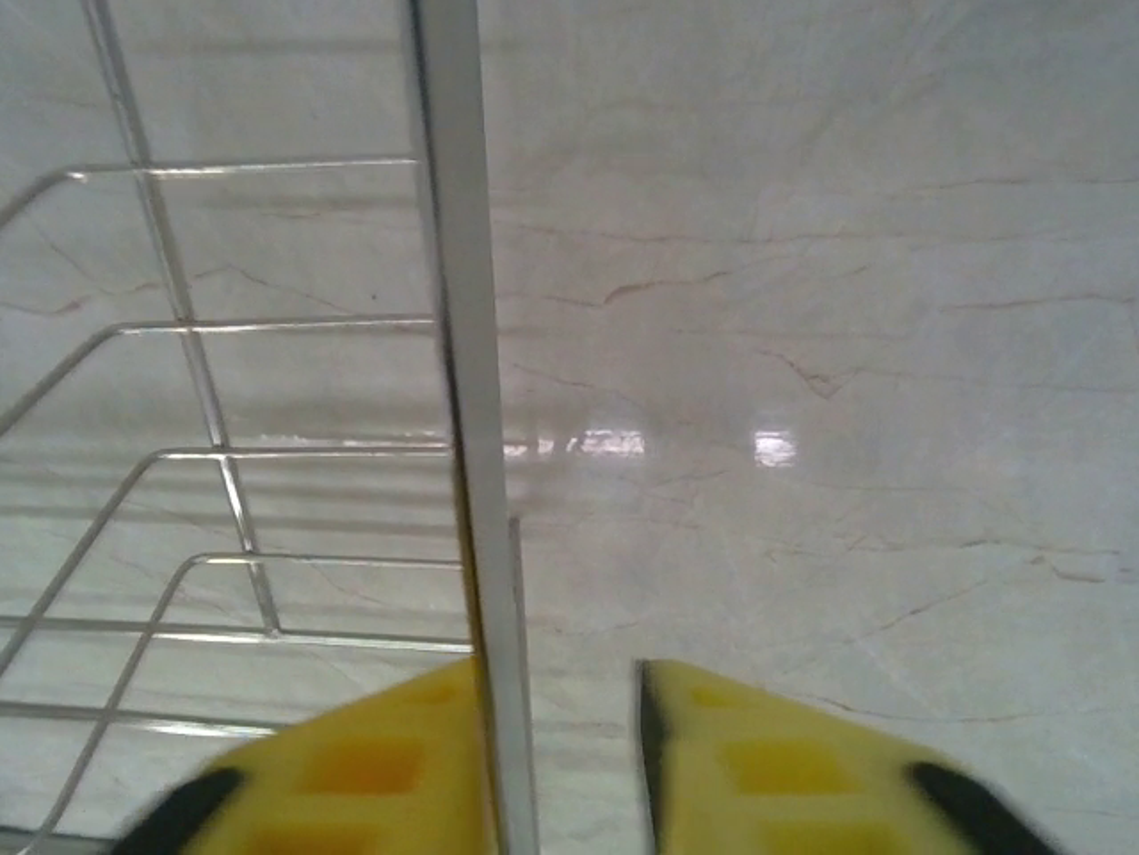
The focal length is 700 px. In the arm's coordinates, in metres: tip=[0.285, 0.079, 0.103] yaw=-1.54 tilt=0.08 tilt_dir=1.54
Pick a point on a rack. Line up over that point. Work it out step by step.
Rack: at (445, 159)
Spot straight below the gripper: (598, 411)
Gap right in the image ≈ -0.032 m
Gap up in the image ≈ 0.059 m
Image right, in the arm's axes = (cos(yaw), sin(yaw)) = (cos(-1.54), sin(-1.54)) = (0.031, -1.000)
Image up, in the arm's axes = (-sin(yaw), cos(yaw)) = (1.000, 0.031)
Move = gap right × image right + gap up × image up = -0.032 × (0.031, -1.000) + 0.059 × (1.000, 0.031) = (0.058, 0.034) m
New position = tip + move = (0.285, 0.079) + (0.058, 0.034) = (0.343, 0.113) m
Length of the move = √(0.058² + 0.034²) = 0.067 m
Lined up before moving (within 0.02 m)? 0.067 ≥ 0.02, so no
